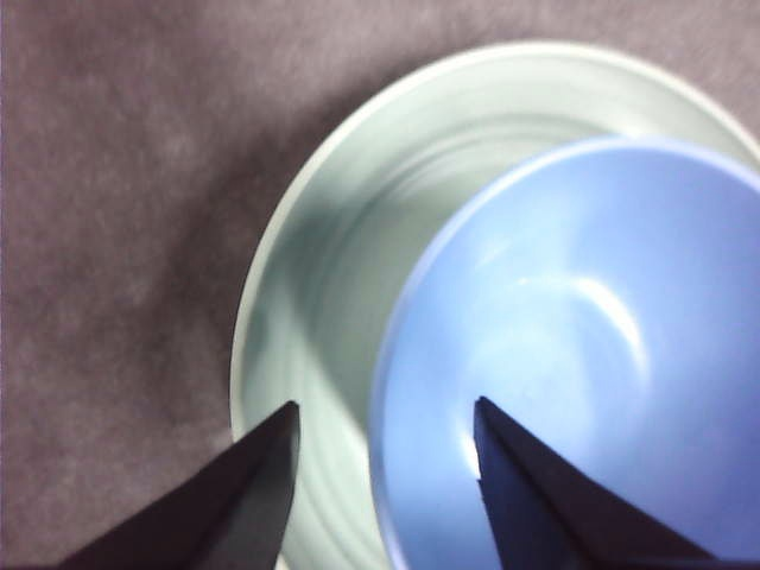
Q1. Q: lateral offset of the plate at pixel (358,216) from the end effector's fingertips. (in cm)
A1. 1.0 centimeters left.

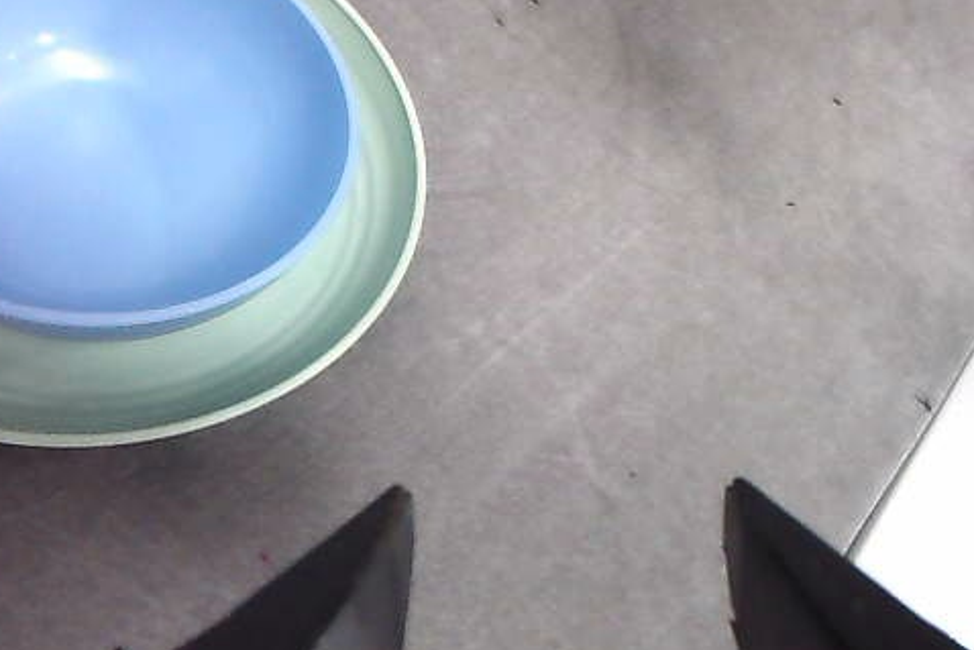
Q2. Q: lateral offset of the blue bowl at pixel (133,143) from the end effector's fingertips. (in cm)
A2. 14.1 centimeters left.

